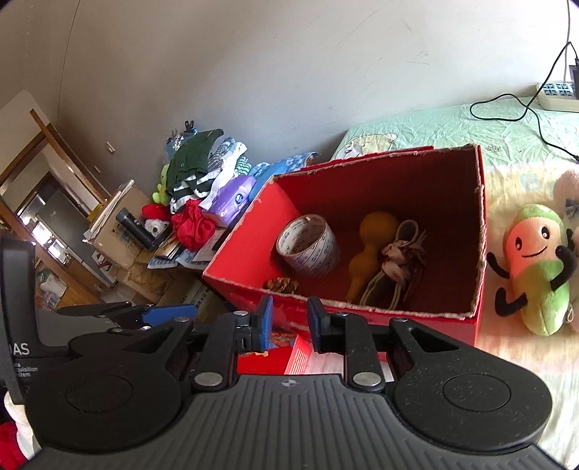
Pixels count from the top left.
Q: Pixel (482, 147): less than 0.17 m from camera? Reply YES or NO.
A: NO
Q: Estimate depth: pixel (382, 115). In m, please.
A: 0.663 m
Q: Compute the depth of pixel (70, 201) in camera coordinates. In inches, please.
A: 120.9 in
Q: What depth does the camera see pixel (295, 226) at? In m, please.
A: 0.432 m
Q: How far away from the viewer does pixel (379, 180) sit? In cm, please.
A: 32.2 cm
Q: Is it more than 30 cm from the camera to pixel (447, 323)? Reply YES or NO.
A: NO
